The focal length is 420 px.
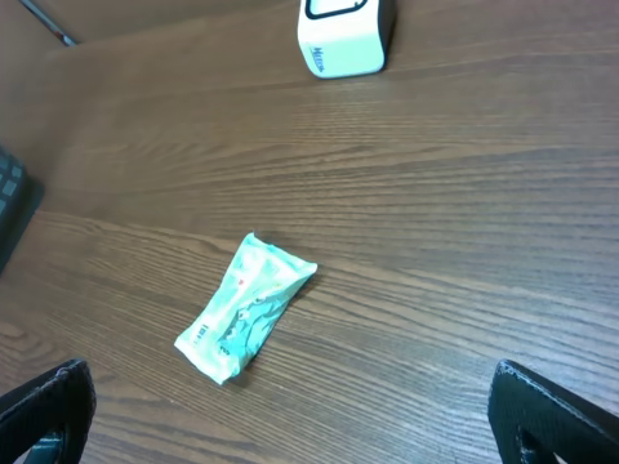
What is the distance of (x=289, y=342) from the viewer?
35.3 centimetres

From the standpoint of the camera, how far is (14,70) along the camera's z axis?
90.8 centimetres

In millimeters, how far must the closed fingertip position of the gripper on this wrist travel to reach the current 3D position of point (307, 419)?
249

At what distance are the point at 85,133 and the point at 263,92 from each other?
1.116 feet

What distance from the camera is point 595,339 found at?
27.0 cm

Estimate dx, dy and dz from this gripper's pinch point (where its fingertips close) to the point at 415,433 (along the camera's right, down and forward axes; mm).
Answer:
(77, 102, 191)

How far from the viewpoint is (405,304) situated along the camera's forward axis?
327mm

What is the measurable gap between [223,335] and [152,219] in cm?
21.6

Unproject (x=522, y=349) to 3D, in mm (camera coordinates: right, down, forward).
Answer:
(141, 78, 283)

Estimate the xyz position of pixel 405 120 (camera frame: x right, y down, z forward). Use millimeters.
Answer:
(92, -108, 407)

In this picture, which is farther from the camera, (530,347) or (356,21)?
(356,21)

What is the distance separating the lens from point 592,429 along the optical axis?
2.60 inches

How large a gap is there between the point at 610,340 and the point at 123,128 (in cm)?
63.0

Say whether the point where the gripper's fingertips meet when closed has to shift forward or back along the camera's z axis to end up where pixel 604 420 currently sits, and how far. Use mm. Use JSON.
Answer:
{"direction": "back", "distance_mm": 27}

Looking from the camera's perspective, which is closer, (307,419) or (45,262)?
(307,419)

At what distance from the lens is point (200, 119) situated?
548mm

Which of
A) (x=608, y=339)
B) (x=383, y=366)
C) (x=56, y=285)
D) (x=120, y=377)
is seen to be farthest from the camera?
(x=56, y=285)

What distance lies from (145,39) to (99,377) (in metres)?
0.585

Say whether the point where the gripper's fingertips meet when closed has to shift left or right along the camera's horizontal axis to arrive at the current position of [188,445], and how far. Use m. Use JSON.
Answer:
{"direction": "left", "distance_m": 0.097}

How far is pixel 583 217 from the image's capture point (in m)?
0.305

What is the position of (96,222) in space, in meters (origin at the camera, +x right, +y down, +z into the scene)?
(-0.285, -0.013, 0.541)

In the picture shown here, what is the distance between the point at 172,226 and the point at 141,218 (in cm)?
5.8

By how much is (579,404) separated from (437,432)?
0.772ft

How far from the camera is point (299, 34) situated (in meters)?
0.442

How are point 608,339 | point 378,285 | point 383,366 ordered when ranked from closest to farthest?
point 608,339
point 383,366
point 378,285

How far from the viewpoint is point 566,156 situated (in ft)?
1.079

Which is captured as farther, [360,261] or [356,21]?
[356,21]
